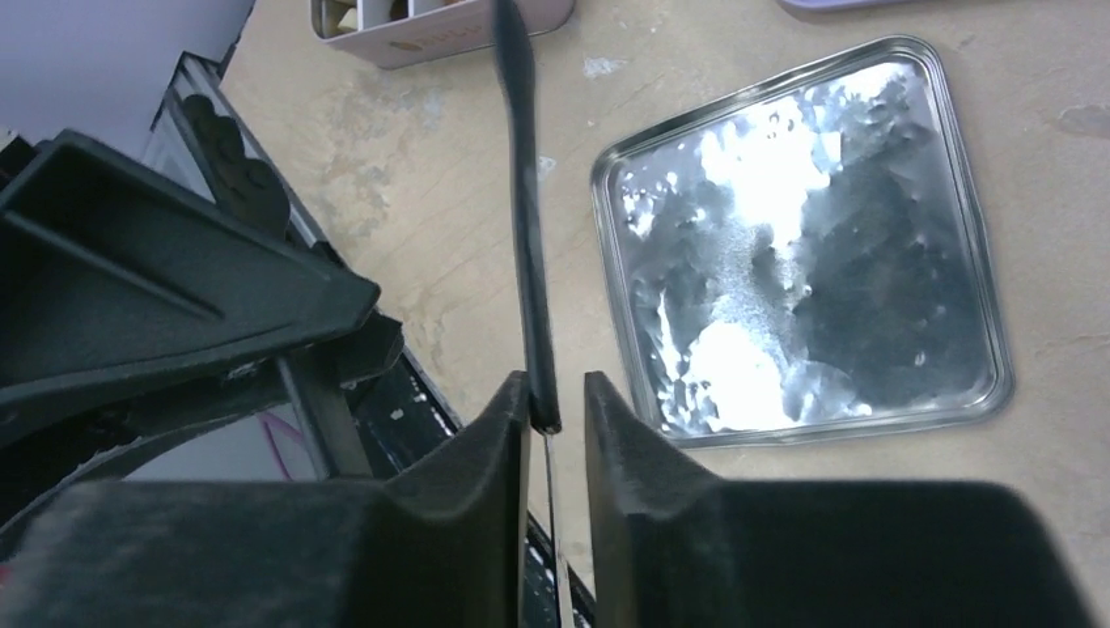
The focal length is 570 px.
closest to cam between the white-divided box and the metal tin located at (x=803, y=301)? The metal tin is closer to the camera.
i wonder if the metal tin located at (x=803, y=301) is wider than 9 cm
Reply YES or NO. YES
